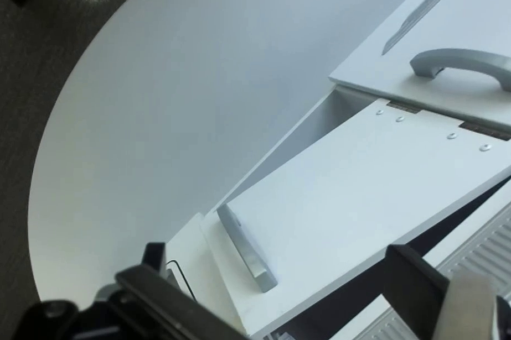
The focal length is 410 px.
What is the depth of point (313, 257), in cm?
31.2
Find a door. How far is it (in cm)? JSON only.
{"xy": [341, 205], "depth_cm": 34.0}
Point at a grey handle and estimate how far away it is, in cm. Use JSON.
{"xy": [250, 251], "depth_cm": 32.2}
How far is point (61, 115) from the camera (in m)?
0.521
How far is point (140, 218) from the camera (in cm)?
59.7
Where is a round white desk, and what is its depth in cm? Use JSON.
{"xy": [109, 166], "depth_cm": 55.9}
